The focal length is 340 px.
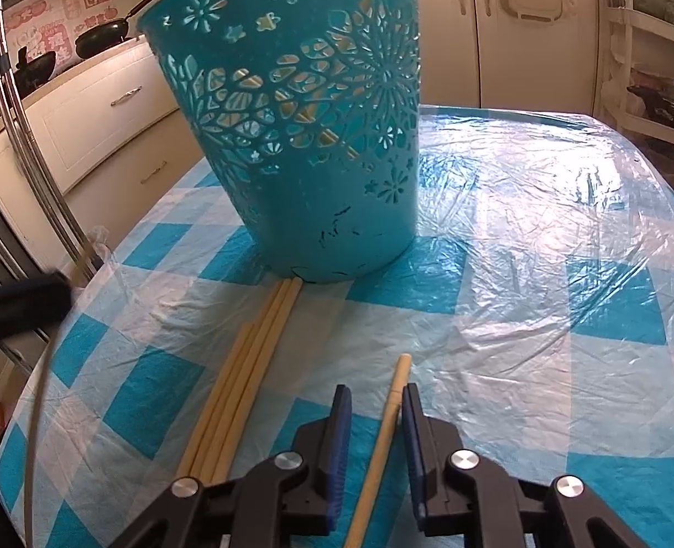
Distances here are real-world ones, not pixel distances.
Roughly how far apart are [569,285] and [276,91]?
158 mm

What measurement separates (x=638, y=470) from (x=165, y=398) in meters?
0.214

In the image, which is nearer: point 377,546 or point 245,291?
point 377,546

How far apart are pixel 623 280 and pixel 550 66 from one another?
969 mm

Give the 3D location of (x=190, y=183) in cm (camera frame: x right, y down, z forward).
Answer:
(-16.5, -10.4, 34.7)

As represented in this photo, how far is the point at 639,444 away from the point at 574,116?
34.7 centimetres

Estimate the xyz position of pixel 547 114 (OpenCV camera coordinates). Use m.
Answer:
(0.220, -0.184, 0.290)

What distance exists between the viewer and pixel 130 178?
3.439ft

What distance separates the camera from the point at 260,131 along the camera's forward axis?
0.394 ft

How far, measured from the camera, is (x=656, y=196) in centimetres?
17.0

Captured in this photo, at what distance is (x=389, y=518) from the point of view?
3.58 inches

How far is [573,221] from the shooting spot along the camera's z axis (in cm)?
17.5

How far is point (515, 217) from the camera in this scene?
0.620 feet

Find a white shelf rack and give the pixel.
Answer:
[672, 71]

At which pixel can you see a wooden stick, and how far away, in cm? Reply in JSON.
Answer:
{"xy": [374, 468], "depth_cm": 10.6}

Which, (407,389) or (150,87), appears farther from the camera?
(150,87)

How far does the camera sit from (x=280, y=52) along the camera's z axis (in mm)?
97

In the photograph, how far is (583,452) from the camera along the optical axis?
0.085 meters

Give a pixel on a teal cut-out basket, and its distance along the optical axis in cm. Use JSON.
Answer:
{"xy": [307, 126], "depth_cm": 12.0}

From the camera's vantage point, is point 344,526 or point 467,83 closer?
point 344,526

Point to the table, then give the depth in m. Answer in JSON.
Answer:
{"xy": [600, 330], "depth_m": 0.119}
